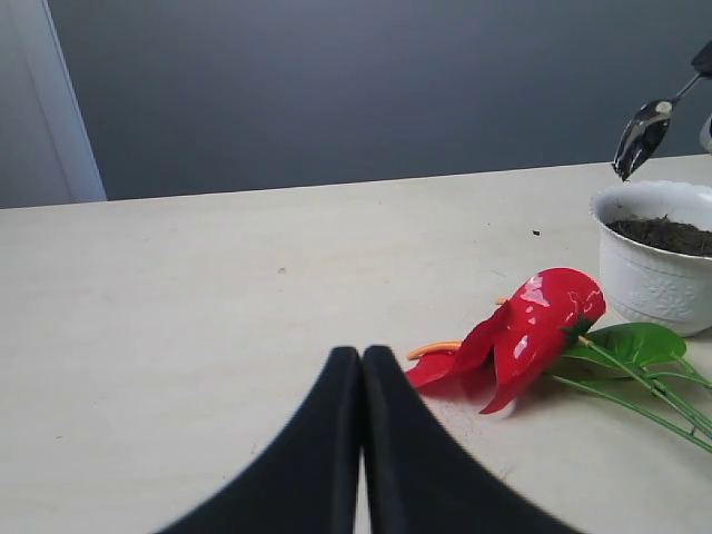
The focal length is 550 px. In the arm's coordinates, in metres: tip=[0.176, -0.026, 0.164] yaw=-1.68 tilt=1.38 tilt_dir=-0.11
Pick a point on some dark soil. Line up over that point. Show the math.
Dark soil: pixel (668, 234)
Where the gripper would land: below the picture
Error right in the picture ~ 0.256 m
Error up in the picture ~ 0.307 m
Picture right, in the arm's axes = (cos(yaw), sin(yaw)) = (cos(-1.68), sin(-1.68)) = (-0.109, -0.994)
Picture up, in the arm's axes = (-sin(yaw), cos(yaw)) = (0.994, -0.109)
Move = error right * picture right + error up * picture up = 0.256 * (-0.109, -0.994) + 0.307 * (0.994, -0.109) = (0.277, -0.288) m
Goal = tip + move = (0.176, -0.026) + (0.277, -0.288) = (0.453, -0.314) m
Distance to move = sqrt(0.277**2 + (-0.288)**2) = 0.400 m
Already lined up (within 0.02 m)? 0.400 >= 0.02, so no
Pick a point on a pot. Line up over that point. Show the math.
Pot: pixel (656, 267)
Where the gripper would land: below the picture
Error right in the picture ~ 0.216 m
Error up in the picture ~ 0.246 m
Picture right, in the arm's axes = (cos(yaw), sin(yaw)) = (cos(-1.68), sin(-1.68)) = (-0.109, -0.994)
Picture up, in the arm's axes = (-sin(yaw), cos(yaw)) = (0.994, -0.109)
Move = error right * picture right + error up * picture up = 0.216 * (-0.109, -0.994) + 0.246 * (0.994, -0.109) = (0.221, -0.242) m
Goal = tip + move = (0.176, -0.026) + (0.221, -0.242) = (0.397, -0.268) m
Distance to move = sqrt(0.221**2 + (-0.242)**2) = 0.328 m
Already lined up (within 0.02 m)? 0.328 >= 0.02, so no
